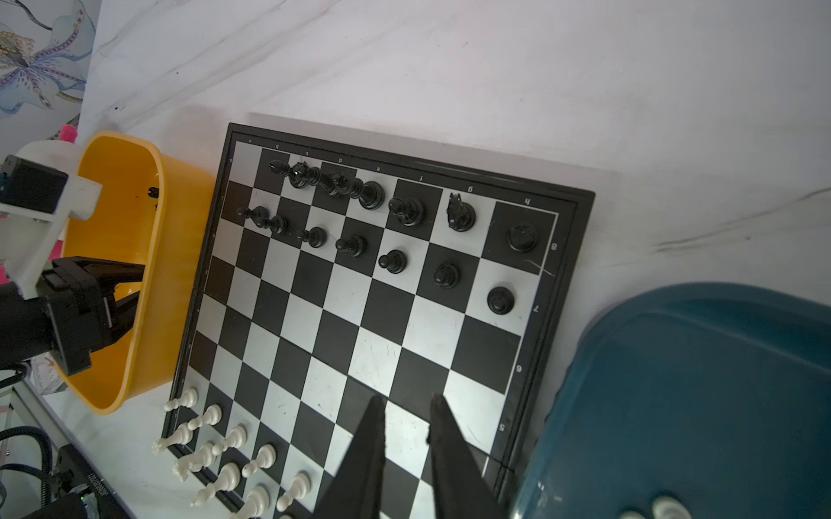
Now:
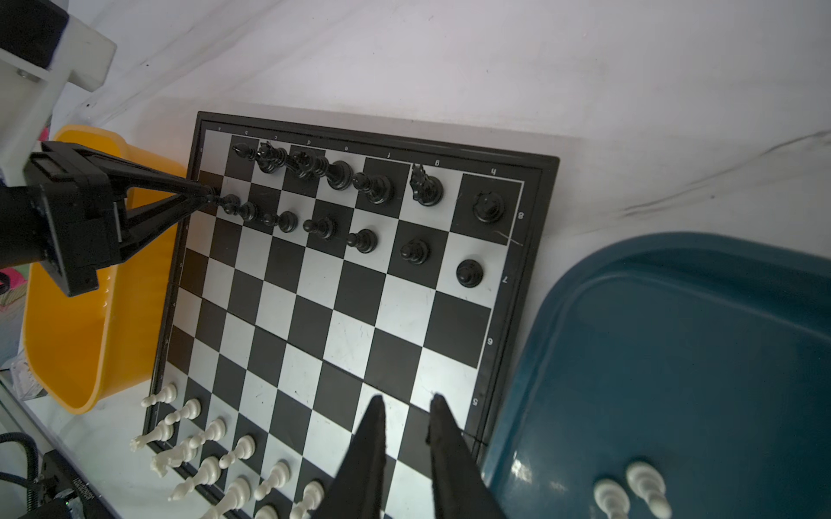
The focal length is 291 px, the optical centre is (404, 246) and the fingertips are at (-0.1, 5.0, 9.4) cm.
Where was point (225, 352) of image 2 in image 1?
[248, 361]
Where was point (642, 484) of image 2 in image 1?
out of view
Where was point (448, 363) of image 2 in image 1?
[475, 387]
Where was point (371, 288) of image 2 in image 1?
[399, 308]
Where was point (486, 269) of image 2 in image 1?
[517, 297]
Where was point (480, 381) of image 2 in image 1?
[507, 407]
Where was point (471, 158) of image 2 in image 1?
[504, 186]
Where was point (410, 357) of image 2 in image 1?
[436, 379]
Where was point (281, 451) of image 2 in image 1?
[302, 462]
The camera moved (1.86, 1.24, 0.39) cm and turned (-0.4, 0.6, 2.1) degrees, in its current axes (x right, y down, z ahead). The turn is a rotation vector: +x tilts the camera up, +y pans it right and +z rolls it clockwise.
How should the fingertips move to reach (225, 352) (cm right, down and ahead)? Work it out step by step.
Same point in image 1: (248, 361)
Lens distortion: small
Corrected for the turn = (248, 361) rotated by (0.4, -0.6, -2.1) degrees = (249, 365)
Disparity in x = 249 - 225 = 24 px
Pixels from centre = 249 - 404 = -155 px
Depth = (focal length × move right - pixels from centre × move ahead) / disparity = (291 × 1.86 - (-155) × 0.39) / 24 = (541.26 - (-60.45)) / 24 = 601.71 / 24 = 25.1 cm
Right of the camera ≈ -15.4 cm
Down from the camera ≈ 8.7 cm
From the fingertips = (right, down, depth) - fingertips = (-15.4, 8.7, 25.1) - (-0.1, 5.0, 9.4) = (-15.3, 3.7, 15.7) cm
Would closing now pinch that exact spot? no
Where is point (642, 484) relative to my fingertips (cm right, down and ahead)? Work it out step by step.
Same point in image 1: out of view, so can't triangulate
Depth ≈ 14.8 cm
Right of the camera ≈ 12.2 cm
Down from the camera ≈ 11.4 cm
From the fingertips = (right, down, depth) - fingertips = (12.2, 11.4, 14.8) - (-0.1, 5.0, 9.4) = (12.3, 6.4, 5.4) cm
Would closing now pinch that exact spot? no
